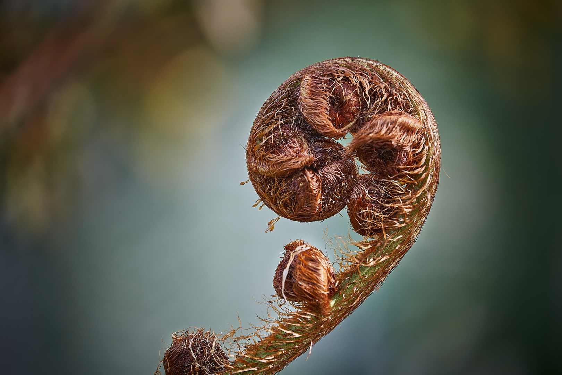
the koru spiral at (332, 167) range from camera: 10 cm
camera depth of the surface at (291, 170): 9 cm
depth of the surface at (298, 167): 9 cm
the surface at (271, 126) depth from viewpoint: 9 cm
